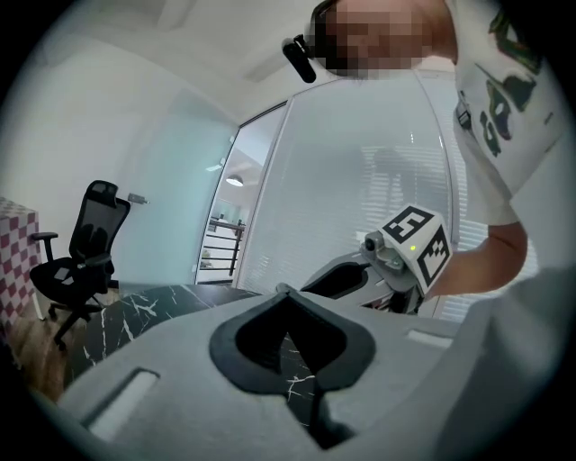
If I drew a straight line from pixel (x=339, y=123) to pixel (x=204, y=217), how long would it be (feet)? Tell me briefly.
Around 5.8 feet, point to point.

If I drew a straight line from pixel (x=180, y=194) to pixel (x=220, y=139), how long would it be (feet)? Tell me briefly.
Around 3.0 feet, point to point.

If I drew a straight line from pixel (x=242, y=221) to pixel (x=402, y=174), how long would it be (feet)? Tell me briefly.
Around 8.1 feet, point to point.

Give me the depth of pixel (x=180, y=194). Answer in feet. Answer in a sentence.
Its depth is about 4.3 feet.

